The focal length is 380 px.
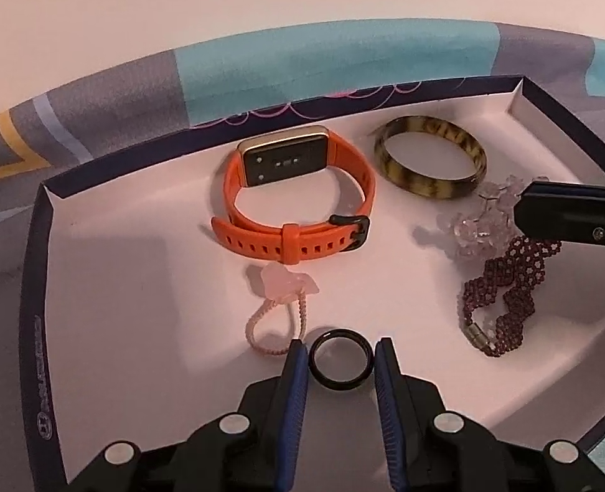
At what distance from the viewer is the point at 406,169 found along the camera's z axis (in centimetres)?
17.5

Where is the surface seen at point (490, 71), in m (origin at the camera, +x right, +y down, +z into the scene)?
(0.158, -0.153, 0.277)

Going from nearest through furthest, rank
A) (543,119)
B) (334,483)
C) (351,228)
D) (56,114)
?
(334,483)
(351,228)
(56,114)
(543,119)

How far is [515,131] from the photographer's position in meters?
0.219

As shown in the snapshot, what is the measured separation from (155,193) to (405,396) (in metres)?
0.147

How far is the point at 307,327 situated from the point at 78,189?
0.126m

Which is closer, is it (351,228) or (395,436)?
(395,436)

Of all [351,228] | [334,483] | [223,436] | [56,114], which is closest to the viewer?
[223,436]

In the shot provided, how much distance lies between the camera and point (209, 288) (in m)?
0.149

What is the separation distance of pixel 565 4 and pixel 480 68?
0.492 ft

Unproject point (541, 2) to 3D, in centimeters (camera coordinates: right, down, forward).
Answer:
(21.9, -23.5, 25.6)

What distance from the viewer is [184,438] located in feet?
0.371

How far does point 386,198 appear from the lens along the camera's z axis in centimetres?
17.8

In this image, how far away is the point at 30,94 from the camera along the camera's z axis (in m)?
0.184

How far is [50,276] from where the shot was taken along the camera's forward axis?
13.7 centimetres

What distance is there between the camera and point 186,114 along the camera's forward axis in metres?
0.221

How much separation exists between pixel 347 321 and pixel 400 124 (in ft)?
0.409

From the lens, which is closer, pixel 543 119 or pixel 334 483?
pixel 334 483

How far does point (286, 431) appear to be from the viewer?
0.080 m

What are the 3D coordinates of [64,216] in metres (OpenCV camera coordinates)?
(-0.117, -0.015, 0.162)

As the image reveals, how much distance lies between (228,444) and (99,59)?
0.225 meters

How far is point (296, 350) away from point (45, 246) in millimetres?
118

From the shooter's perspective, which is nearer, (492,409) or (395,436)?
(395,436)
